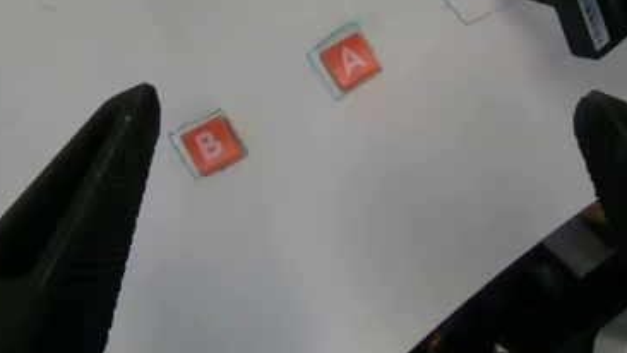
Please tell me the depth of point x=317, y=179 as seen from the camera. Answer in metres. 0.384
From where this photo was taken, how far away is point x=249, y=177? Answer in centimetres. 37.9
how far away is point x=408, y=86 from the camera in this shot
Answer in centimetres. 39.1
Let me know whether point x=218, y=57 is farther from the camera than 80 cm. nope
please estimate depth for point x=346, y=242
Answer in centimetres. 38.6
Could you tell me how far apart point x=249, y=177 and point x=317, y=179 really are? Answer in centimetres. 4.7
